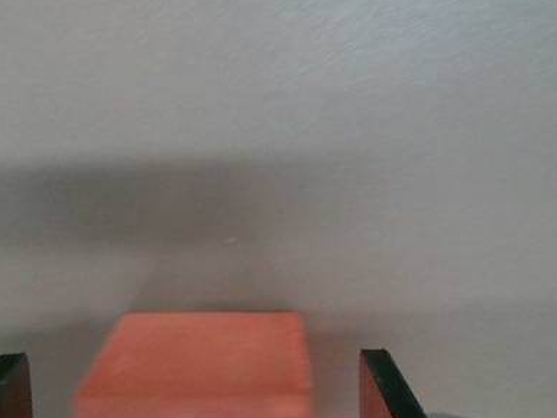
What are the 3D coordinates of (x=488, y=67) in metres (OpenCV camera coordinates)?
(0.069, -0.047, 0.186)

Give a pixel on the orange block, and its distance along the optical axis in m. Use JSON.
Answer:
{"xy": [193, 417], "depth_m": 0.147}

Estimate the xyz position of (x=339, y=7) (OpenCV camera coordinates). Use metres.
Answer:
(0.020, -0.066, 0.180)

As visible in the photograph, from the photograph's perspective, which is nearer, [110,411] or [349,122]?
[110,411]

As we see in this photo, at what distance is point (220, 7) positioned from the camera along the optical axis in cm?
17.9

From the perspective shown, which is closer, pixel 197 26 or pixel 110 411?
pixel 110 411

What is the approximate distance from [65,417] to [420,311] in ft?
0.44

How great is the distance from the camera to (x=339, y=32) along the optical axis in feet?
0.60

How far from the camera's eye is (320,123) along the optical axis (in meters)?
0.19

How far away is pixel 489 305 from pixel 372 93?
0.277 feet

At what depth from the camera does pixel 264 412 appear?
148 mm

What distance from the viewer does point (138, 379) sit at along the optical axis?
0.510ft

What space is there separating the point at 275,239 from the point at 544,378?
0.11 metres

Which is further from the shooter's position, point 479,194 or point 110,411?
point 479,194

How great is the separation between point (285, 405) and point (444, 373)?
0.270 feet

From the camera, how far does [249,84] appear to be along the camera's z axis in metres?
0.18

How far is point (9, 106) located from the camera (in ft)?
0.60

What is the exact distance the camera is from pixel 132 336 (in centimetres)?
18.1
